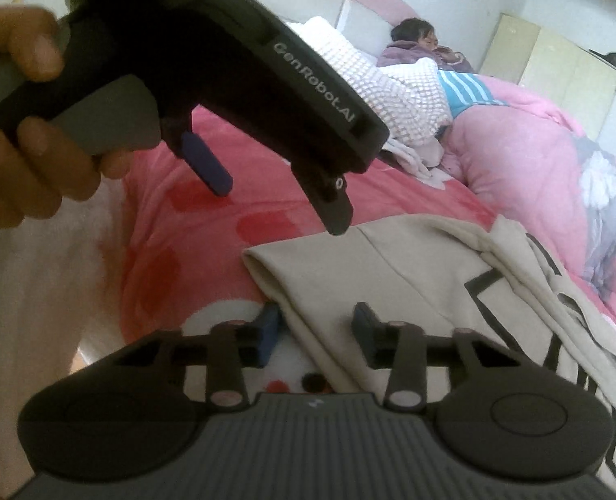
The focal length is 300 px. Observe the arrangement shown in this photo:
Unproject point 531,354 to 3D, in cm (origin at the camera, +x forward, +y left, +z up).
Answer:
(19.0, -18.4, -8.8)

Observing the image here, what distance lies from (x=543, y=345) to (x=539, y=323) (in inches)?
1.57

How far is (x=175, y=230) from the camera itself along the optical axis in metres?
0.207

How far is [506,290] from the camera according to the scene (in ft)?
0.885

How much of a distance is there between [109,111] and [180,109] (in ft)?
0.101

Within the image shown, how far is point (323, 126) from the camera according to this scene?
0.091 m

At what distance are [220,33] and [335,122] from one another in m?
0.046

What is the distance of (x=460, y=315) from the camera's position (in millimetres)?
193

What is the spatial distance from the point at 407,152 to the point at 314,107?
0.425 metres

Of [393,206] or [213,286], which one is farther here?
[393,206]

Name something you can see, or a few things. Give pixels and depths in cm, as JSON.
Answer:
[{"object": "beige garment", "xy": [412, 282], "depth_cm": 20.8}]

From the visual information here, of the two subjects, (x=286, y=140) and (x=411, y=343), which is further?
(x=286, y=140)

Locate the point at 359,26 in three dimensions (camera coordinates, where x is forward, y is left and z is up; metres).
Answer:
(0.997, -0.207, 0.923)

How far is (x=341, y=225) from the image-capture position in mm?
150

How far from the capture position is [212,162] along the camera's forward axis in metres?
0.199

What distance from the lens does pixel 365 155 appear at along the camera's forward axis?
0.095 m

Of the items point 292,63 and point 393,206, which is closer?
point 292,63

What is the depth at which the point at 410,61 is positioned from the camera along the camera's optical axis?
101.1cm
